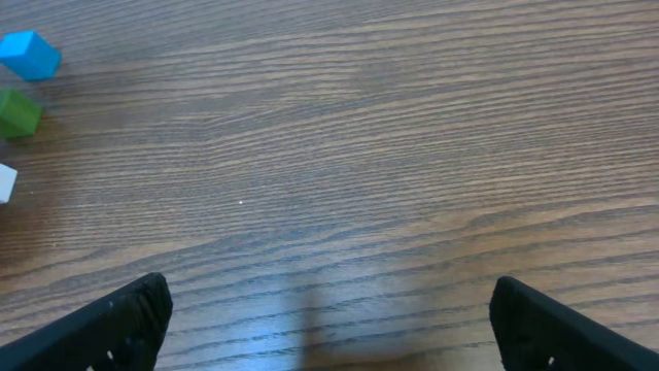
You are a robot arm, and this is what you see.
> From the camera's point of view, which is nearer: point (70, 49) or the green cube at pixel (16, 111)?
The green cube at pixel (16, 111).
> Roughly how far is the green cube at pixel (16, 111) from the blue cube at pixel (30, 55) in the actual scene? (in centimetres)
5.8 cm.
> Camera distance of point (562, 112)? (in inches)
8.3 in.
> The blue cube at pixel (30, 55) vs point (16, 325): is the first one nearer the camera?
No.
